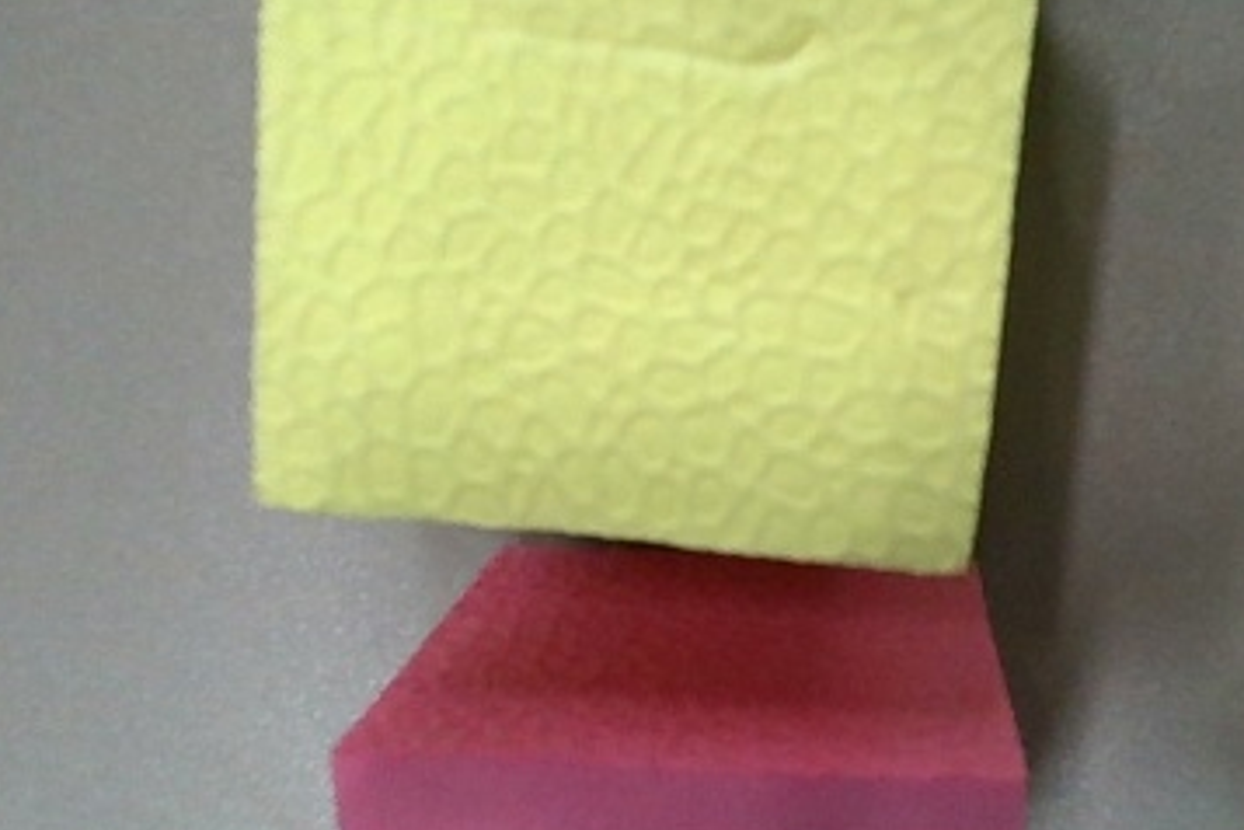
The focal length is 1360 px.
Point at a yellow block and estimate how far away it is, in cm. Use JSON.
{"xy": [642, 54], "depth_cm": 10.7}
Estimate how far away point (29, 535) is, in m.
0.174
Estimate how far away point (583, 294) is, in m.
0.109
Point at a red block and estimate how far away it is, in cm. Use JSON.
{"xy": [684, 814], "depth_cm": 11.2}
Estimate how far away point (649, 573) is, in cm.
15.1
